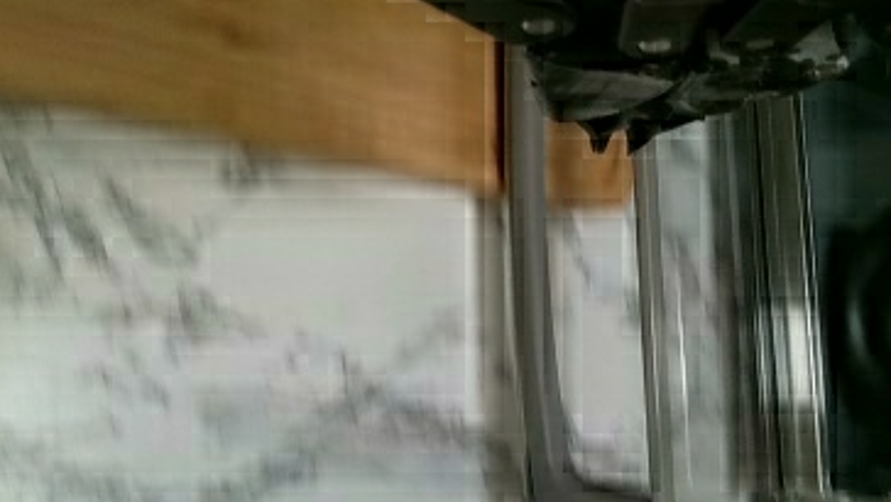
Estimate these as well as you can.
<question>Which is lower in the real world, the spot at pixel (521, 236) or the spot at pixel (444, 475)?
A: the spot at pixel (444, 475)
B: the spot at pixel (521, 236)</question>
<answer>A</answer>
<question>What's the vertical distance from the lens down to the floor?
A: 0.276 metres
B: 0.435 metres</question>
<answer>A</answer>
